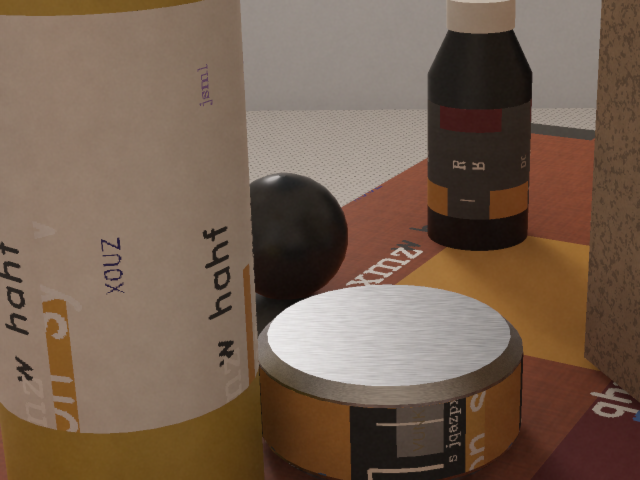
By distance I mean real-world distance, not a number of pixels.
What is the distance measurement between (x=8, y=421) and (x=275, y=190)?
0.572ft

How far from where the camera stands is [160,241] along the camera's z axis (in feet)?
1.018

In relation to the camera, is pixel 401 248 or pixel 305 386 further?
pixel 401 248

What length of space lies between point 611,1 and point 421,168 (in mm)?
286

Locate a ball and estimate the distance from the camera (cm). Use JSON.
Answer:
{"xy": [295, 235], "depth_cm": 47.8}

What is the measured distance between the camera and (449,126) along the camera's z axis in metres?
0.539

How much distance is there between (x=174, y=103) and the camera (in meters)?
0.301

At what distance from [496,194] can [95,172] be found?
278 mm

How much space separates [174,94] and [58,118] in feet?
0.093

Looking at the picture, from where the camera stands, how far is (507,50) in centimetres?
53.1

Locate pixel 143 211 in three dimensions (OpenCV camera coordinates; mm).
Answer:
(-44, -7, 306)

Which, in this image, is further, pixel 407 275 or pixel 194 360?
pixel 407 275

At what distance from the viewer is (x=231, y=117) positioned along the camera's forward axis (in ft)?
1.047

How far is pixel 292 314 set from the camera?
1.333 ft

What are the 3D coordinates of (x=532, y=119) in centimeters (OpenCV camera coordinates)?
(66.8, -37.9, 387.2)

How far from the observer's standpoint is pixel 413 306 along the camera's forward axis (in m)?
0.410

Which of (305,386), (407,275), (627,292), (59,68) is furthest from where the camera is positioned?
(407,275)

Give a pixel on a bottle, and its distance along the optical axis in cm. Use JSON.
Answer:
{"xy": [479, 130], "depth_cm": 53.4}

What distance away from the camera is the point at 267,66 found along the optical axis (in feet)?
13.206
